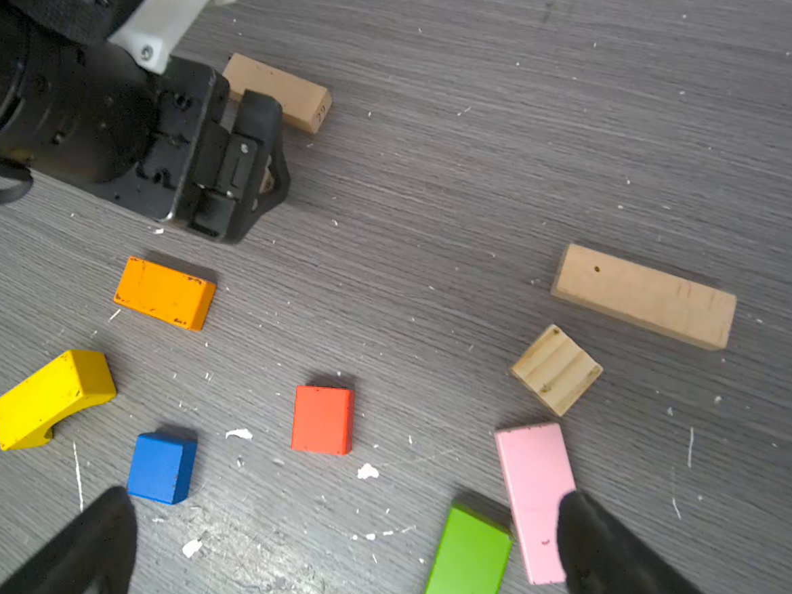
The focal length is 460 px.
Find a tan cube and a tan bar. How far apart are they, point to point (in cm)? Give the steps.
Tan cube: at (555, 370), depth ≈ 21.8 cm
Tan bar: at (643, 295), depth ≈ 21.8 cm
Difference across the image ≈ 5.4 cm
Depth difference = 21.8 − 21.8 = 0.0 cm
Straight-line distance = √(difference across the image² + depth difference²) = √(5.4² + 0.0²) = 5.4 cm
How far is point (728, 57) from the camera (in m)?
0.250
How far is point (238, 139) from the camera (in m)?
0.205
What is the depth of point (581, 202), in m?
0.248
